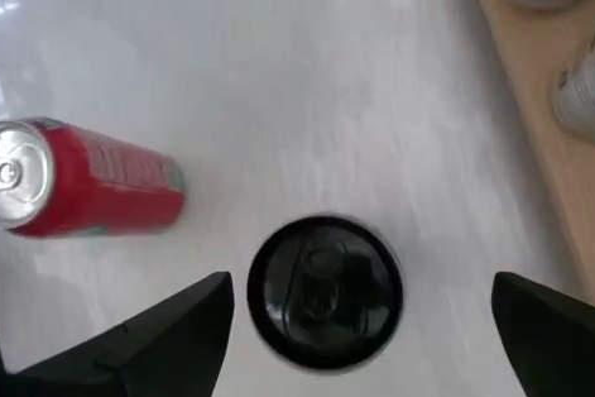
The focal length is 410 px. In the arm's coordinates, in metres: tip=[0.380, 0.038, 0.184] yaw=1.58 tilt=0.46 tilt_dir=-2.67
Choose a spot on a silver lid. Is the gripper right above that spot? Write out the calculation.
Silver lid: pixel (8, 162)
Spot straight below the gripper: (375, 290)
Gap right in the image: about -0.181 m
Gap up in the image: about 0.055 m
Image right, in the arm's axes = (cos(yaw), sin(yaw)) = (cos(1.58), sin(1.58)) = (-0.009, 1.000)
Image up, in the arm's axes = (-sin(yaw), cos(yaw)) = (-1.000, -0.009)
Move = gap right * image right + gap up * image up = -0.181 * (-0.009, 1.000) + 0.055 * (-1.000, -0.009) = (-0.053, -0.181) m
New position = tip + move = (0.380, 0.038) + (-0.053, -0.181) = (0.327, -0.143) m
Distance to move = sqrt((-0.053)^2 + (-0.181)^2) = 0.189 m
Lined up (within 0.02 m)? 0.189 >= 0.02, so no
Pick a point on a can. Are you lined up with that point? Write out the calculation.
Can: pixel (58, 181)
Spot straight below the gripper: (375, 290)
Gap right in the image: about -0.157 m
Gap up in the image: about 0.045 m
Image right, in the arm's axes = (cos(yaw), sin(yaw)) = (cos(1.58), sin(1.58)) = (-0.009, 1.000)
Image up, in the arm's axes = (-sin(yaw), cos(yaw)) = (-1.000, -0.009)
Move = gap right * image right + gap up * image up = -0.157 * (-0.009, 1.000) + 0.045 * (-1.000, -0.009) = (-0.044, -0.157) m
New position = tip + move = (0.380, 0.038) + (-0.044, -0.157) = (0.336, -0.119) m
Distance to move = sqrt((-0.044)^2 + (-0.157)^2) = 0.163 m
Lined up (within 0.02 m)? 0.163 >= 0.02, so no
